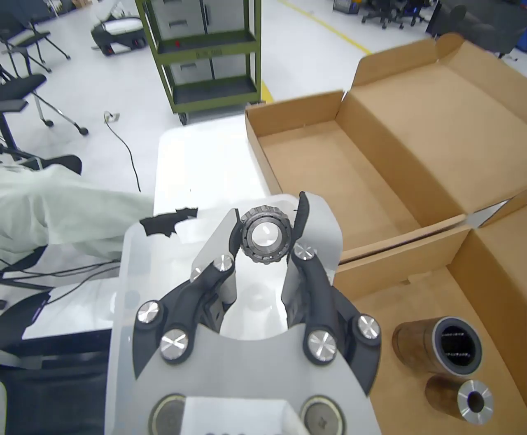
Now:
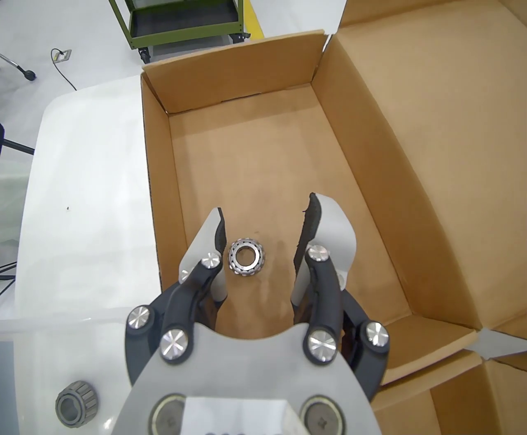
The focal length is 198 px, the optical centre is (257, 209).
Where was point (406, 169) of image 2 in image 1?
[401, 149]
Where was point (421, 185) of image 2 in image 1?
[410, 154]
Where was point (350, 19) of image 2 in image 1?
[360, 82]
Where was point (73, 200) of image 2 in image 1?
[194, 187]
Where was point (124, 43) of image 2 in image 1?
[167, 109]
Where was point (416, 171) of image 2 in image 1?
[406, 148]
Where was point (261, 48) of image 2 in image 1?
[309, 101]
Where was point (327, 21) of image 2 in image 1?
[323, 88]
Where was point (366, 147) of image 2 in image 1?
[376, 145]
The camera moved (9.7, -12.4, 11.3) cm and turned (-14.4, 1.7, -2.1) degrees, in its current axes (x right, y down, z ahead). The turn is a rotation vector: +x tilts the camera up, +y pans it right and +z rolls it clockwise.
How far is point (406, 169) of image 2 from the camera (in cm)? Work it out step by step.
Match in image 1: (401, 149)
Lens distortion: too large to triangulate
Estimated depth ≈ 15.4 cm
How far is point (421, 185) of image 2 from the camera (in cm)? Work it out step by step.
Match in image 1: (410, 154)
Lens distortion: too large to triangulate
Estimated depth ≈ 14.5 cm
